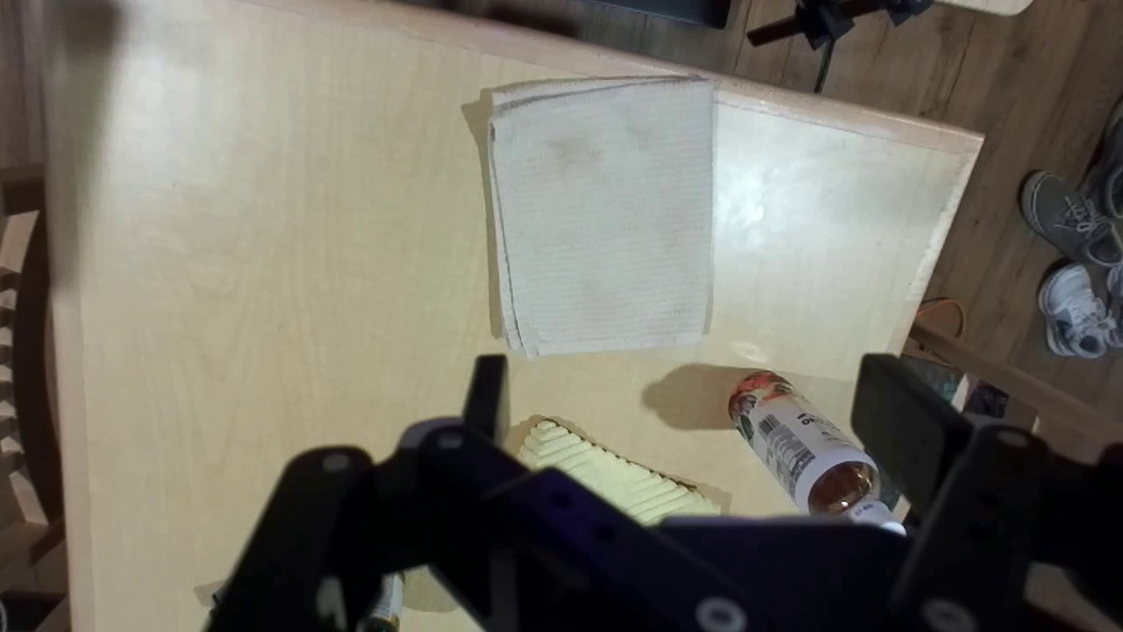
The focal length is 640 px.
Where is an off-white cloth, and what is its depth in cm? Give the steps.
Position in the image: (598, 141)
Edges: (598, 80), (612, 348)
Span in the image = sqrt((612 - 598)**2 + (348 - 80)**2) = 268 px
True span ~ 22.6 cm
Distance = focal length * true span / span in the image = 640 * 22.6 / 268 = 54.0 cm
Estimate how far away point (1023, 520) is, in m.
0.087
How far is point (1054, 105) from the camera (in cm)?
136.8
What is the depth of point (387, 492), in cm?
11.1
